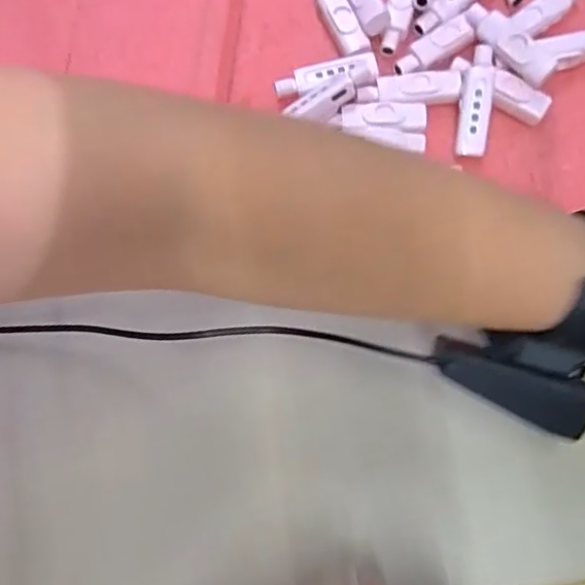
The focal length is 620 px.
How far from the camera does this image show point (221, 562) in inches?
12.03

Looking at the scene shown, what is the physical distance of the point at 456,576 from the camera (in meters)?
0.30

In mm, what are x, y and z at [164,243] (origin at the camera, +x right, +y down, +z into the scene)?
(-40, -15, 193)

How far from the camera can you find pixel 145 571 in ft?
1.00

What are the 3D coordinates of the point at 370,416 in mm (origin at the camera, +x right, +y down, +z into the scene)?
(41, 66, 322)

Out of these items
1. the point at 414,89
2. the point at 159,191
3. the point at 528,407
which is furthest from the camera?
the point at 414,89

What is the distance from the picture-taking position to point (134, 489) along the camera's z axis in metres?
0.31

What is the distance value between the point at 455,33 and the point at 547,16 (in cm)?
5.1

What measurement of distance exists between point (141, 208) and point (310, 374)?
0.17 m

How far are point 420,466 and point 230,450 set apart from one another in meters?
0.10

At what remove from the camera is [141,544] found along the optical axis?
1.008 ft

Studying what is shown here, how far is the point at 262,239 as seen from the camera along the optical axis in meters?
0.20

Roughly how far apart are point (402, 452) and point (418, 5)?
0.24 meters

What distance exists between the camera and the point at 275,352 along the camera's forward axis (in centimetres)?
32.8

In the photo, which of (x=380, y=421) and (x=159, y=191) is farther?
(x=380, y=421)

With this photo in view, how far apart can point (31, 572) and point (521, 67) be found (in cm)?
36.6

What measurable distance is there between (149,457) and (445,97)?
25.1 centimetres

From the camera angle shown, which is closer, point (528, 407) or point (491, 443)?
point (528, 407)

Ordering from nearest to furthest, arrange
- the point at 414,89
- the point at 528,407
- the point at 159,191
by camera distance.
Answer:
1. the point at 159,191
2. the point at 528,407
3. the point at 414,89

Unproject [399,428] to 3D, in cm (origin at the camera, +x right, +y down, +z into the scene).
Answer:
(5.5, 7.2, 32.0)

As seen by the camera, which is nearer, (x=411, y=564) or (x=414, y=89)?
(x=411, y=564)

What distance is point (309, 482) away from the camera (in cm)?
31.7

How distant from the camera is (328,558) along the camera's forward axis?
30.5 centimetres
